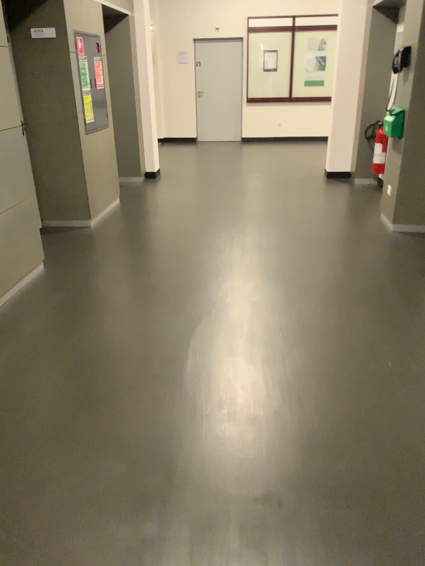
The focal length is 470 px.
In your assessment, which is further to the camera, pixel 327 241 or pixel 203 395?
pixel 327 241

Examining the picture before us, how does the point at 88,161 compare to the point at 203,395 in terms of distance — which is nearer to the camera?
the point at 203,395

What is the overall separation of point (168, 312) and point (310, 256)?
1.43 m

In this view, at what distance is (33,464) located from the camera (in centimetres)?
187

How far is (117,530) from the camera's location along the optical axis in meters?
1.59

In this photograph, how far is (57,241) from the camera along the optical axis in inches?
173

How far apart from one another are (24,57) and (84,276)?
2.12 meters

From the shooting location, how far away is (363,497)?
1.70m

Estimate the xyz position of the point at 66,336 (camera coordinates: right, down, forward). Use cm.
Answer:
(-86, 35, 278)

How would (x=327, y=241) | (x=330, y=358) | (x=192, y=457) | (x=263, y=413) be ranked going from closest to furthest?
(x=192, y=457) → (x=263, y=413) → (x=330, y=358) → (x=327, y=241)

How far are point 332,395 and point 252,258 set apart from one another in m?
1.77

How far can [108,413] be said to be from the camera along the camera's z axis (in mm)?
2141

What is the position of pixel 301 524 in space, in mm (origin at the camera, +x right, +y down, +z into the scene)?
(306, 846, 1604)

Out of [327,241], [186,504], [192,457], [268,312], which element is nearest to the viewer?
[186,504]

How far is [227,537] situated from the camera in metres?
1.56

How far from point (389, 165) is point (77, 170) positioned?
3.00 m

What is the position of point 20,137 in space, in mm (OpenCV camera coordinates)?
(-1352, -987, 3309)

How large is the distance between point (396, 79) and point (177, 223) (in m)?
2.47

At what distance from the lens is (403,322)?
113 inches

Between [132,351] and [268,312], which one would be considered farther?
[268,312]

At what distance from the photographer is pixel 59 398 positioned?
7.39 ft

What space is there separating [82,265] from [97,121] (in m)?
1.85

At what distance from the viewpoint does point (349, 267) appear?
3.64 meters
